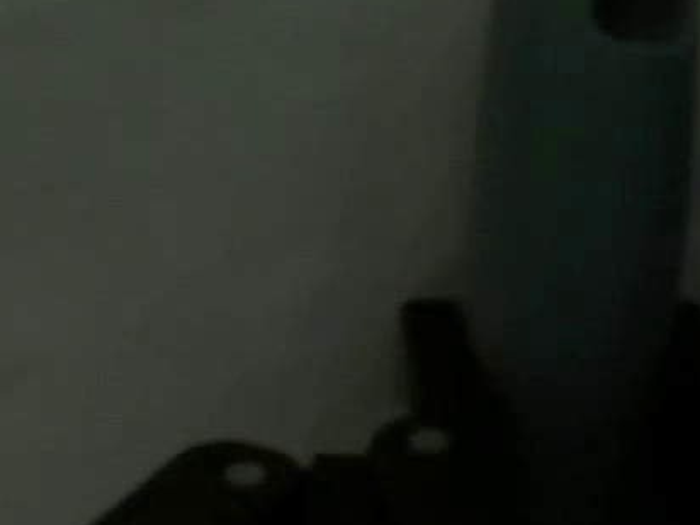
Q: Let me check the distance from the spot at pixel 155,201 to the spot at pixel 169,306. In m, please. Digits only.
A: 0.014
Q: Measure the spot at pixel 150,95 to the spot at pixel 231,406, straight line. In m, please. Digits only.
A: 0.043
Q: From this vantage point, how far off is the spot at pixel 43,165? In m, please. Digits only.
A: 0.156
